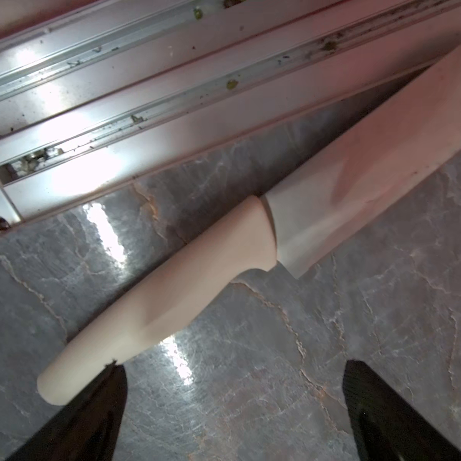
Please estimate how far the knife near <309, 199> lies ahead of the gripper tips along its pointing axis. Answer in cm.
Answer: 4.9
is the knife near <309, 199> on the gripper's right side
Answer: yes
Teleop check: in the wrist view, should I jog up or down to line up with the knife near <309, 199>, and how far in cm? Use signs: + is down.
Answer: -4.5
